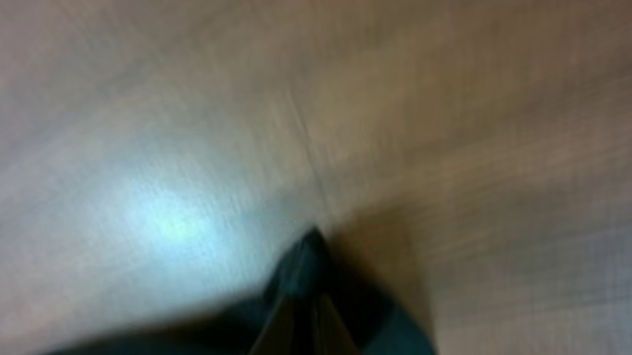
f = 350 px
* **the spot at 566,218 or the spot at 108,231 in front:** spot at 566,218
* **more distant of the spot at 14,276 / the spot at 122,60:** spot at 14,276
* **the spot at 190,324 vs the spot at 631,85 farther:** spot at 190,324
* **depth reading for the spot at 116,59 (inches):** 8.2
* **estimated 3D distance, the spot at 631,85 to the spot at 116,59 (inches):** 9.9
